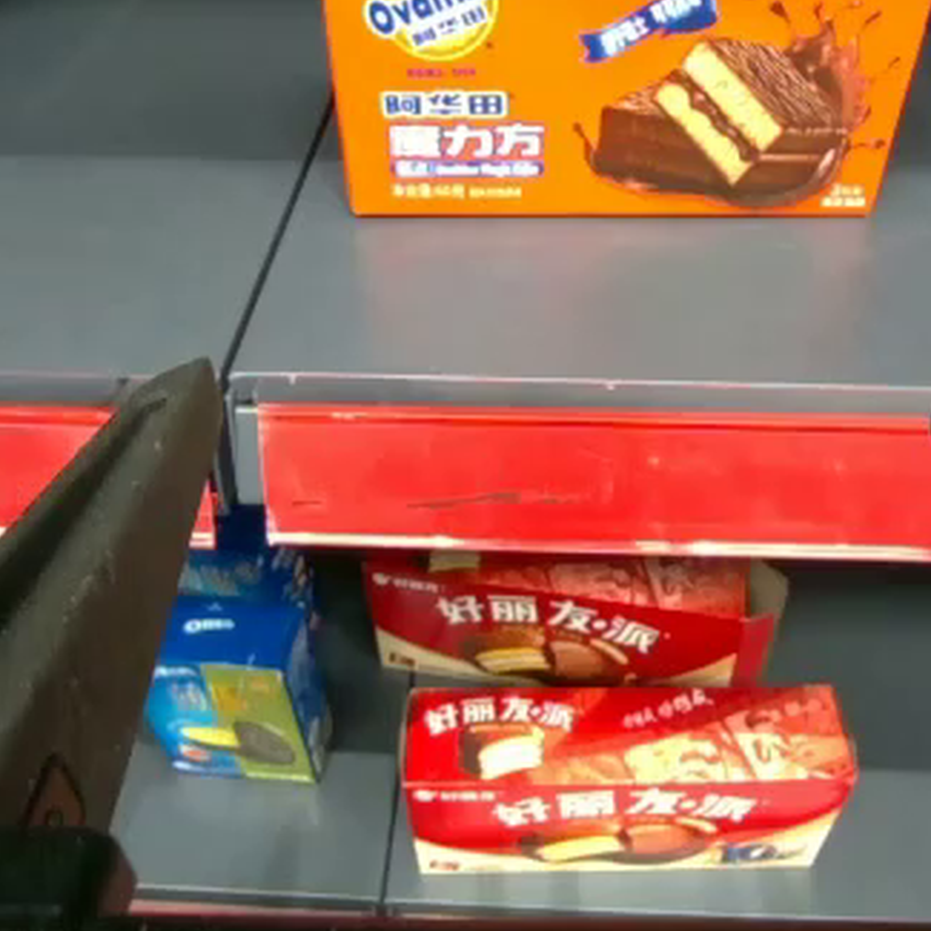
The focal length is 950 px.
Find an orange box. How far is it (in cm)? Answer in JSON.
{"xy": [628, 58], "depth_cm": 30.4}
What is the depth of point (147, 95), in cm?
40.1
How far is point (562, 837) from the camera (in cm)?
52.4
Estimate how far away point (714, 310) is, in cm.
30.0
